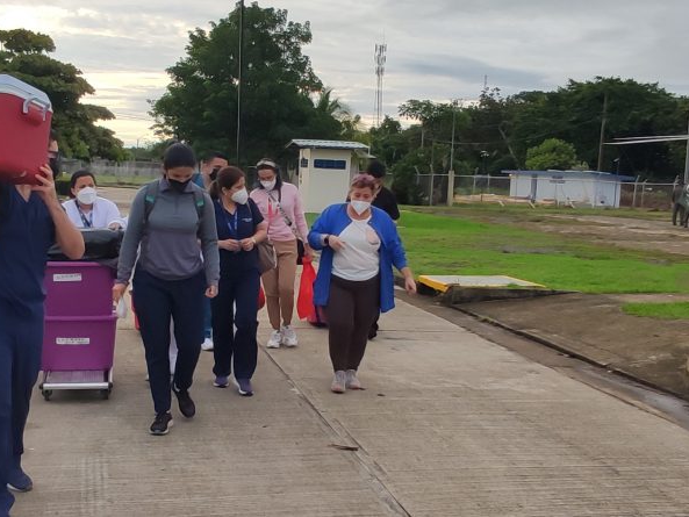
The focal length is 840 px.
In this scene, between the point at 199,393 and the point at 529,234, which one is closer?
the point at 199,393

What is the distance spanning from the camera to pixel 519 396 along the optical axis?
6878mm

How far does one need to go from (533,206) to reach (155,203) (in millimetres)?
48217

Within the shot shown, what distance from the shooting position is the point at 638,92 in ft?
246

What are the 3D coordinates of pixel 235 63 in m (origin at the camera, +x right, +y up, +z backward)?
(-5.44, 9.72, -41.81)

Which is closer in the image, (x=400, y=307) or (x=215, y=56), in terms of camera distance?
(x=400, y=307)

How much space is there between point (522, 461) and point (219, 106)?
1493 inches

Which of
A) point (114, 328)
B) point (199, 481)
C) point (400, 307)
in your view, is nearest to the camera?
point (199, 481)

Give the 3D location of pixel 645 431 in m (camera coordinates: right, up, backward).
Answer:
(2.13, -1.23, -6.10)

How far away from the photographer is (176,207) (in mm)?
5418

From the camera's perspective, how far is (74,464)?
15.8 feet

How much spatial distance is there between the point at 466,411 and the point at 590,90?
243ft

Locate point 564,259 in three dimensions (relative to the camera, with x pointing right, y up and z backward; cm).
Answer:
(448, -2, -1751)

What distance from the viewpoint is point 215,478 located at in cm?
472

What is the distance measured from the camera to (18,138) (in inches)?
143

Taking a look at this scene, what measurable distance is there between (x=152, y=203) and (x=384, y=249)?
2.08m

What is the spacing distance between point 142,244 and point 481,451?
2.55 metres

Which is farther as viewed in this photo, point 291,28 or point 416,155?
point 416,155

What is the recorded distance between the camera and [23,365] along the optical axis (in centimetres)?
395

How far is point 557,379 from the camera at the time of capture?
7621mm

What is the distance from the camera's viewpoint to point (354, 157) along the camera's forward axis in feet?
104

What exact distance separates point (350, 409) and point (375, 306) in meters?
0.93

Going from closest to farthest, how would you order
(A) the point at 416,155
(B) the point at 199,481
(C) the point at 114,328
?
(B) the point at 199,481, (C) the point at 114,328, (A) the point at 416,155
